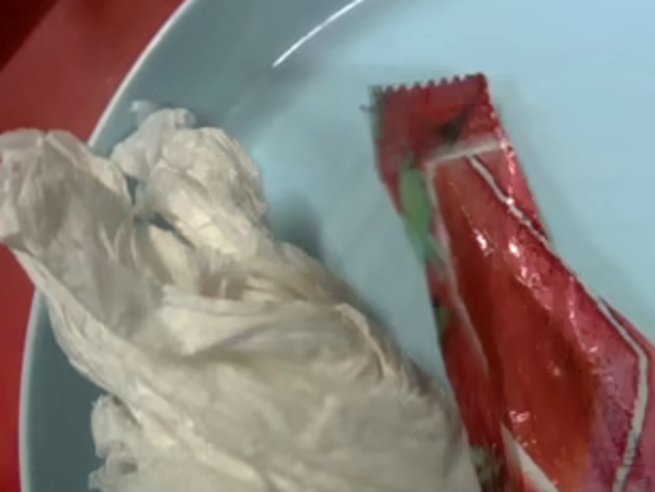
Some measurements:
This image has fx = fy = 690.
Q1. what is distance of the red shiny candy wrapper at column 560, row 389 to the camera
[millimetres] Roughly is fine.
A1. I'd say 97 millimeters.

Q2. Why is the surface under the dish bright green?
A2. It isn't green; the surface is red.

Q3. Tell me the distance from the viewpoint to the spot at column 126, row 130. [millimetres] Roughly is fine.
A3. Approximately 108 millimeters.

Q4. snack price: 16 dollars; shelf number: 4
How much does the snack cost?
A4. 16 dollars

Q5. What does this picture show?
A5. A crumpled white napkin and a shiny red wrapper lie on a pale blue plate.

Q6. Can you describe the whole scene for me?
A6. A light blue plate sits on a red surface. On it are a crumpled, whitish napkin or tissue on the left and a glossy red packet with a serrated end on the right. The view is close up and slightly blurry.

